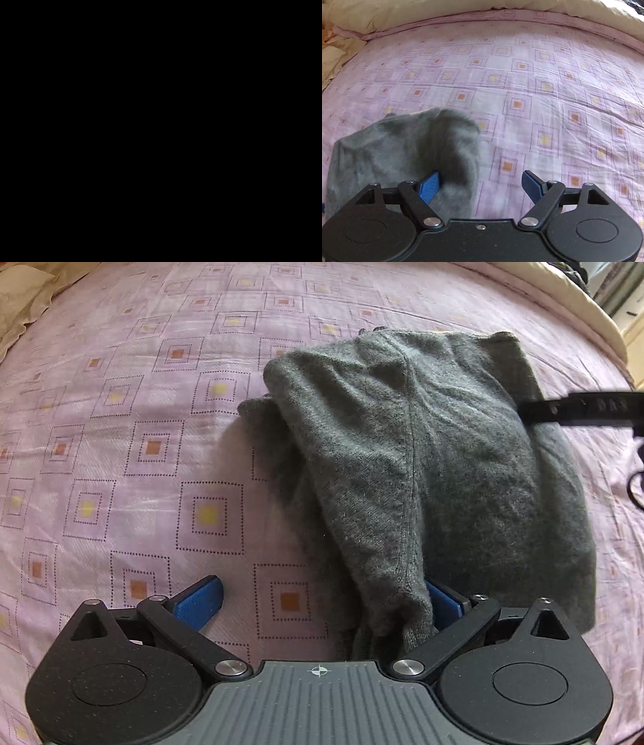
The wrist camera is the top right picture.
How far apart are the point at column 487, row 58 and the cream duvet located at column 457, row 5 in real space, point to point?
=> About 9.3 inches apart.
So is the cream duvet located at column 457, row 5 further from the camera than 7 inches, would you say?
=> Yes.
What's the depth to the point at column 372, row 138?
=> 6.4 inches or so.
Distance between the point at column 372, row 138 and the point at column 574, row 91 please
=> Estimated: 11.0 inches.
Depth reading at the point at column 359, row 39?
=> 17.2 inches from the camera.
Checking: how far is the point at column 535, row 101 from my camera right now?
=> The camera is 8.5 inches from the point at column 535, row 101.
